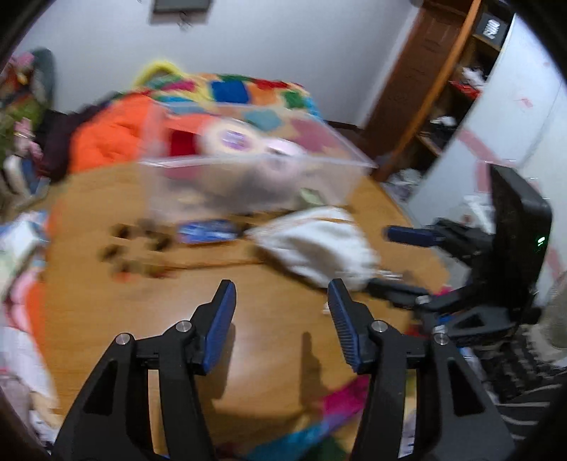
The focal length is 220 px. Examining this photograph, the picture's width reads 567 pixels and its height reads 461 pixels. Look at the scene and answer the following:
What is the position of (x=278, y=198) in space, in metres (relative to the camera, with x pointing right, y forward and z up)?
(-0.006, 0.230, 0.033)

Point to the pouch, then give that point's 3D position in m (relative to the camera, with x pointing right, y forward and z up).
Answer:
(319, 244), at (0.029, 0.179, -0.013)

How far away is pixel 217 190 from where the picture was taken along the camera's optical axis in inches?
7.45

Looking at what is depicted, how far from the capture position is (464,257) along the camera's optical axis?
15.1 cm

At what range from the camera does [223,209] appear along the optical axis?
213mm

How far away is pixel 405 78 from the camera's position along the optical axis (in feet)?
5.158

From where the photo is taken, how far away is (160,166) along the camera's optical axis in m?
0.141

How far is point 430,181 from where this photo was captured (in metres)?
1.188

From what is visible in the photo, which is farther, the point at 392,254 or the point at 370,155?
the point at 370,155

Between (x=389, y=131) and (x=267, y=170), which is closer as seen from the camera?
(x=267, y=170)

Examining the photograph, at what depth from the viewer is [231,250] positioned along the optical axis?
202mm

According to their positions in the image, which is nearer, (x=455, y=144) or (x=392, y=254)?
(x=392, y=254)

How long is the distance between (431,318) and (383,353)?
3.27 inches

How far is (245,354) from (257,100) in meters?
0.825

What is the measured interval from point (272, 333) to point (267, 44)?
1875 millimetres

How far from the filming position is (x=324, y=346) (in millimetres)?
163

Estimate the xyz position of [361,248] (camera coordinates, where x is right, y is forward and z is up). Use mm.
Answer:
(71, 189, -18)

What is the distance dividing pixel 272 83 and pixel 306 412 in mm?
1000
